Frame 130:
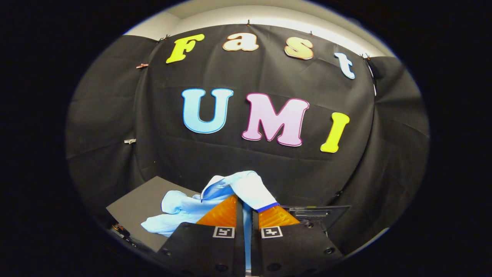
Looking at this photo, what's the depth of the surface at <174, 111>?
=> Approximately 662 mm
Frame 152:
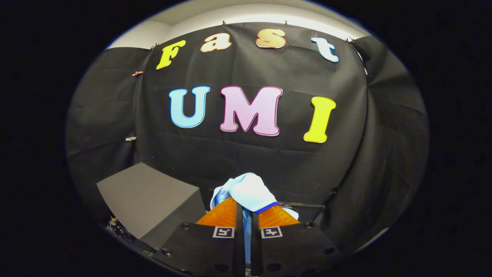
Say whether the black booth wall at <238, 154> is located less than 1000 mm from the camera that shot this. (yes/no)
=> Yes
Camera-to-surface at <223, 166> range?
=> Approximately 798 mm
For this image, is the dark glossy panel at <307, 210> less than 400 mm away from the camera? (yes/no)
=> No
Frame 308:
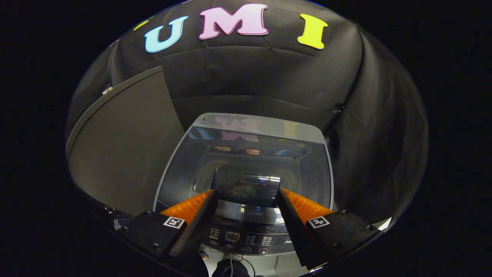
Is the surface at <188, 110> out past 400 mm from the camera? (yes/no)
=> Yes
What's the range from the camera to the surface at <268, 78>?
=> Approximately 589 mm
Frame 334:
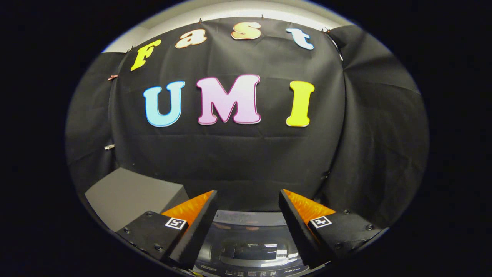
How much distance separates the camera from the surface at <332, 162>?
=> Approximately 776 mm
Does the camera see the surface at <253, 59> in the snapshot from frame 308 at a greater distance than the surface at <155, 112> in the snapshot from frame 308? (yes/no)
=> Yes
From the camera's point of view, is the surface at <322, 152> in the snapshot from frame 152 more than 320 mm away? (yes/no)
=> Yes
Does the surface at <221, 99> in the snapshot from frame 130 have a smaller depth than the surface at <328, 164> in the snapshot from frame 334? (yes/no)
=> Yes
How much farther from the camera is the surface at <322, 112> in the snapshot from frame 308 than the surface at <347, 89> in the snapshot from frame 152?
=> 196 mm
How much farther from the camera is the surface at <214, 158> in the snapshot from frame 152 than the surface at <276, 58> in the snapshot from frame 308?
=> 298 mm
